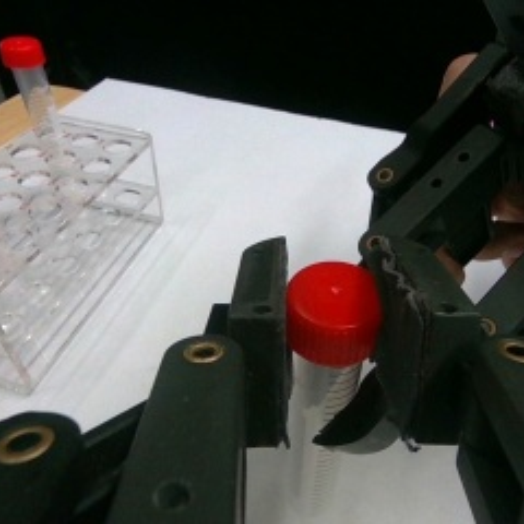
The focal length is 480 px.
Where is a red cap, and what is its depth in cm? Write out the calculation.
Position in the image: (335, 306)
Opposite edges: (334, 263), (334, 365)
Size in pixels = 365 - 263 = 102 px
Physical size ≈ 1.9 cm
Depth = focal length * physical size / size in pixels = 480 * 1.9 / 102 = 8.9 cm
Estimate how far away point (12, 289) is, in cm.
21.5
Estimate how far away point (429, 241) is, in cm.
14.3
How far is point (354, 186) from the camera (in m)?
0.398
